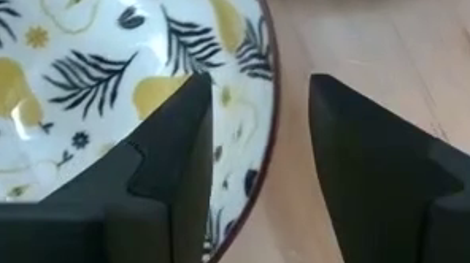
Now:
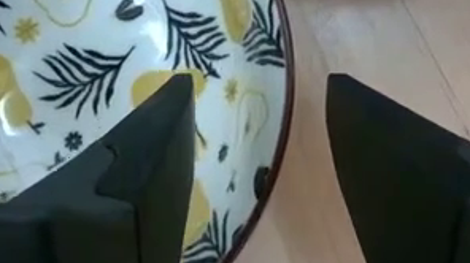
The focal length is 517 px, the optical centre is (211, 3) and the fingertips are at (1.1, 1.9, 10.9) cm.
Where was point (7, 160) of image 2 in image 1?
[20, 158]
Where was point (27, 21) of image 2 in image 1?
[37, 29]
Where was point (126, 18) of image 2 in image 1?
[128, 26]
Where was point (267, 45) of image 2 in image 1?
[257, 59]
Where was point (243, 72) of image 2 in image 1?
[236, 81]
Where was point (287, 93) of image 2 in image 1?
[274, 103]
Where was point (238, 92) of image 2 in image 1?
[232, 99]
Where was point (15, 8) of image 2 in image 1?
[25, 17]
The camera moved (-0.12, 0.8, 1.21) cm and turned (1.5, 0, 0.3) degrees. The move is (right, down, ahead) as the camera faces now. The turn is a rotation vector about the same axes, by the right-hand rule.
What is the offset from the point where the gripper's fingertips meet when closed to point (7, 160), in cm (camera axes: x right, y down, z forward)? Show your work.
In image 1: (20, 158)
Lens distortion: small
With the camera's turn undone = (20, 158) rotated by (-1.5, 0, -0.3) degrees = (19, 174)
Disparity in y = 174 - 160 = 14 px
Pixels from centre = 174 - 3 = 171 px
Depth = (focal length × move down - pixels from centre × move ahead) / disparity = (517 × 0.8 - 171 × 1.21) / 14 = (413.6 - 206.91) / 14 = 206.69 / 14 = 14.8 cm
Right of the camera = (x - centre x) × depth / focal length = (7 - 211) × 14.8 / 517 = -5.8 cm
Down from the camera = (y - centre y) × depth / focal length = (160 - 3) × 14.8 / 517 = 4.5 cm
Offset = (right, down, depth) - fingertips = (-5.8, 4.5, 14.8) - (1.1, 1.9, 10.9) = (-6.9, 2.6, 3.9) cm
Between the fingers? no
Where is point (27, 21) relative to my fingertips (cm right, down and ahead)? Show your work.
In image 1: (37, 29)
Lens distortion: small
With the camera's turn undone = (37, 29) rotated by (-1.5, 0, -0.3) degrees = (37, 44)
Disparity in y = 44 - 21 = 23 px
Pixels from centre = 44 - 3 = 41 px
Depth = (focal length × move down - pixels from centre × move ahead) / disparity = (517 × 0.8 - 41 × 1.21) / 23 = (413.6 - 49.61) / 23 = 363.99 / 23 = 15.8 cm
Right of the camera = (x - centre x) × depth / focal length = (27 - 211) × 15.8 / 517 = -5.6 cm
Down from the camera = (y - centre y) × depth / focal length = (21 - 3) × 15.8 / 517 = 0.6 cm
Offset = (right, down, depth) - fingertips = (-5.6, 0.6, 15.8) - (1.1, 1.9, 10.9) = (-6.7, -1.3, 4.9) cm
Between the fingers? no
